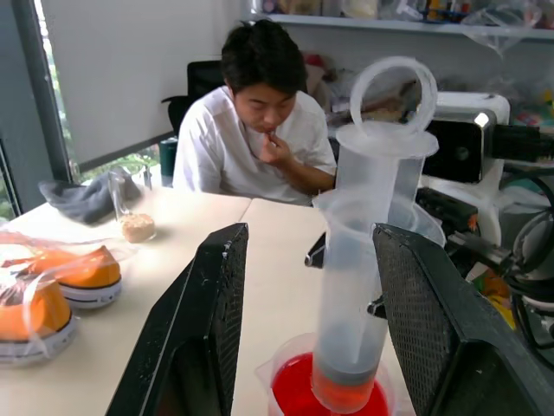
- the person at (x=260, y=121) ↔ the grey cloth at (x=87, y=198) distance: 16.5 inches
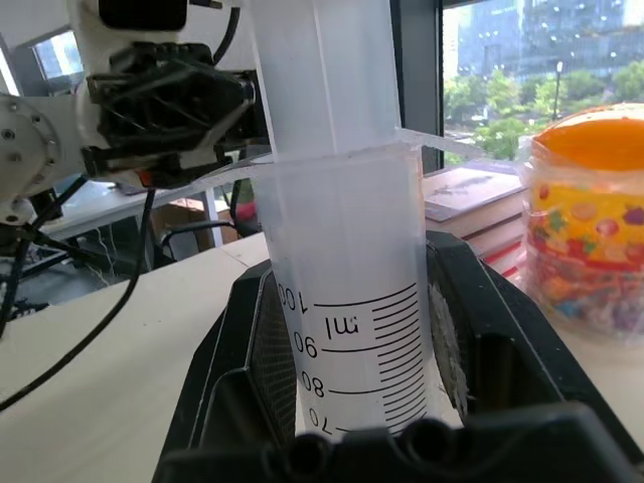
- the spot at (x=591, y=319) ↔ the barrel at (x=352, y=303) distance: 13.8 inches
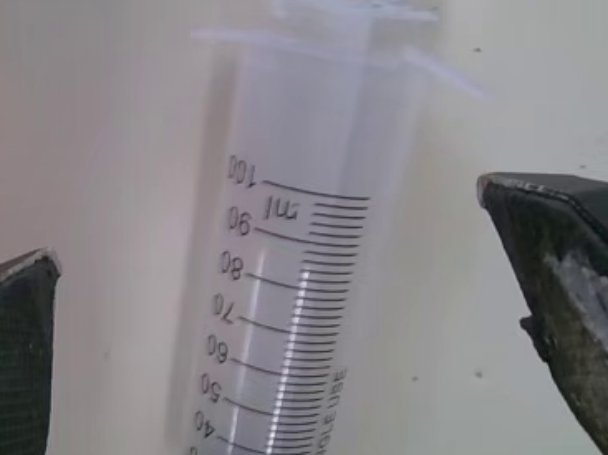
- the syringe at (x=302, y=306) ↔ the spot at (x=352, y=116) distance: 1.3 inches
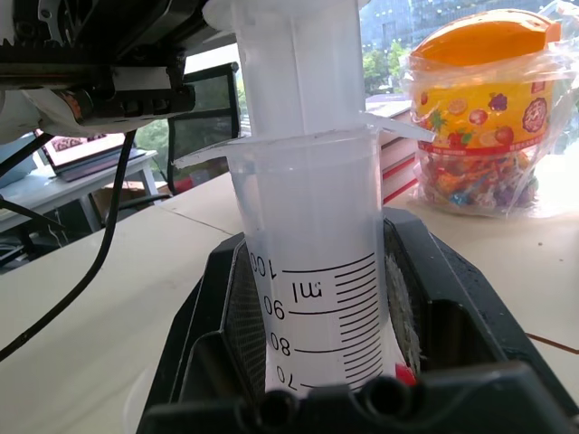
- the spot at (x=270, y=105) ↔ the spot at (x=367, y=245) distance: 1.5 inches
